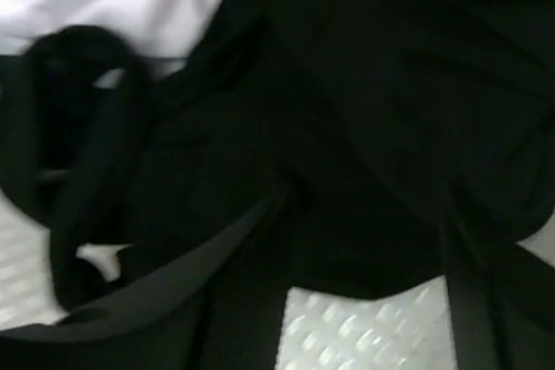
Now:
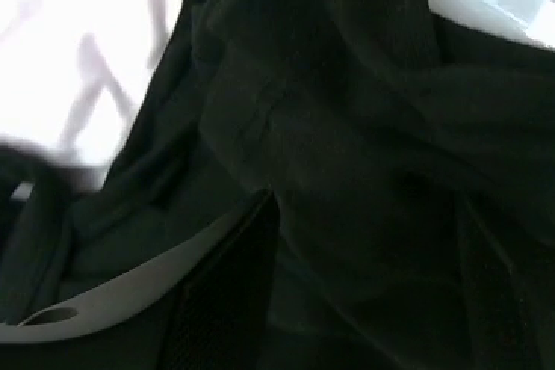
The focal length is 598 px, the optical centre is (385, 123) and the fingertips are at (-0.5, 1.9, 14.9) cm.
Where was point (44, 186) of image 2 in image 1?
[126, 75]
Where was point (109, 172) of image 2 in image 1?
[188, 59]
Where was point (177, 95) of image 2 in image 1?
out of view
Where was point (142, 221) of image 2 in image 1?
[212, 101]
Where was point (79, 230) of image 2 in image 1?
[156, 110]
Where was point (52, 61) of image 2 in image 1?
out of view
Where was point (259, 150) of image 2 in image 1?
[327, 24]
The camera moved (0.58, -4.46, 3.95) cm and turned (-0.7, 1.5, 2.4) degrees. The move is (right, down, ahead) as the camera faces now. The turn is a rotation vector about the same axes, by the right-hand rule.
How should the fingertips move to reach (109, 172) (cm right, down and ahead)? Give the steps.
Match in image 1: (188, 59)
Lens distortion: small
With the camera's turn undone = (188, 59) rotated by (0.7, -1.5, -2.4) degrees = (168, 60)
Disparity in y = 60 - 172 = -112 px
Pixels from centre = 60 - 123 = -63 px
Depth = (focal length * move down - pixels from centre * move ahead) / disparity = (598 * (-4.46) - (-63) * 3.95) / (-112) = (-2667.08 - (-248.85)) / (-112) = -2418.23 / (-112) = 21.6 cm
Right of the camera = (x - centre x) * depth / focal length = (109 - 385) * 21.6 / 598 = -10.0 cm
Down from the camera = (y - centre y) * depth / focal length = (172 - 123) * 21.6 / 598 = 1.8 cm
Offset = (right, down, depth) - fingertips = (-10.0, 1.8, 21.6) - (-0.5, 1.9, 14.9) = (-9.5, -0.1, 6.7) cm
Would the fingertips close on that exact spot? no
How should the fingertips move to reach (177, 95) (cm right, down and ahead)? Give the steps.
Match in image 1: out of view, so can't triangulate
Depth by eye ~ 20.6 cm
Right of the camera = (x - centre x) * depth / focal length = (177 - 385) * 20.6 / 598 = -7.2 cm
Down from the camera = (y - centre y) * depth / focal length = (95 - 123) * 20.6 / 598 = -1.0 cm
Offset = (right, down, depth) - fingertips = (-7.2, -1.0, 20.6) - (-0.5, 1.9, 14.9) = (-6.7, -2.9, 5.7) cm
Would the fingertips close on that exact spot? no
